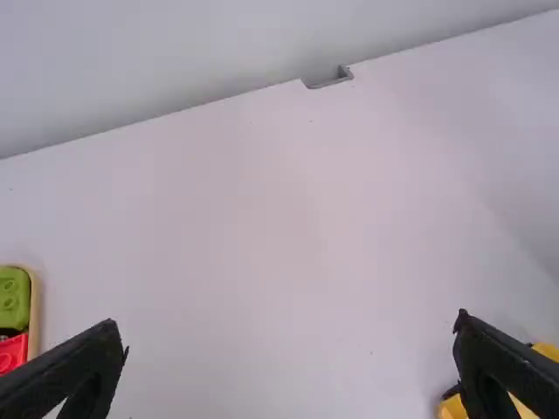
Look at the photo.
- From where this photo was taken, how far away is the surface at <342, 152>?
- The surface at <342, 152> appears at a camera distance of 14.7 inches.
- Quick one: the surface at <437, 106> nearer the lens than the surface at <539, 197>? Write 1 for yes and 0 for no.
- 0
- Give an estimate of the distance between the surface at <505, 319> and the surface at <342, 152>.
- Straight-line distance, the surface at <505, 319> to the surface at <342, 152>: 8.5 inches.
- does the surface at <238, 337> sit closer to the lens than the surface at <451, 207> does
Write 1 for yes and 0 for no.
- 1
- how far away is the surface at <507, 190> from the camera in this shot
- The distance between the lens and the surface at <507, 190> is 13.0 inches.
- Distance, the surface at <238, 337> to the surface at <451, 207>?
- The Euclidean distance from the surface at <238, 337> to the surface at <451, 207> measures 8.9 inches.
